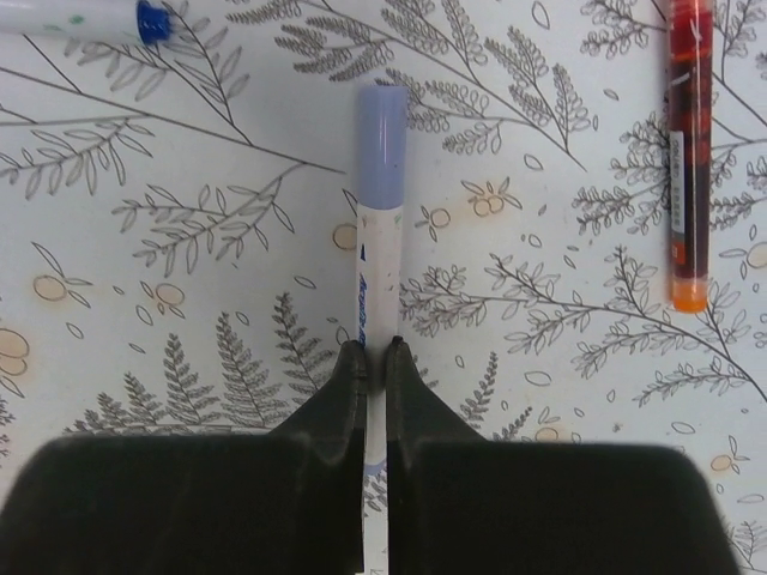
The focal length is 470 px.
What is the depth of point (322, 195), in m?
0.132
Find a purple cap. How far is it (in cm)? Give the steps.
Pixel: (381, 113)
Edges: (378, 209), (383, 87)
Size in the image = √((383 - 378)² + (209 - 87)²) = 122 px
Real size ≈ 3.0 cm
Depth = focal length × real size / size in the image = 470 × 3.0 / 122 = 11.6 cm
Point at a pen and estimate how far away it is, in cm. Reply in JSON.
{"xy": [690, 18], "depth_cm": 11.4}
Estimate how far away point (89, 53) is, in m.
0.114
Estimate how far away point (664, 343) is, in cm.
16.2
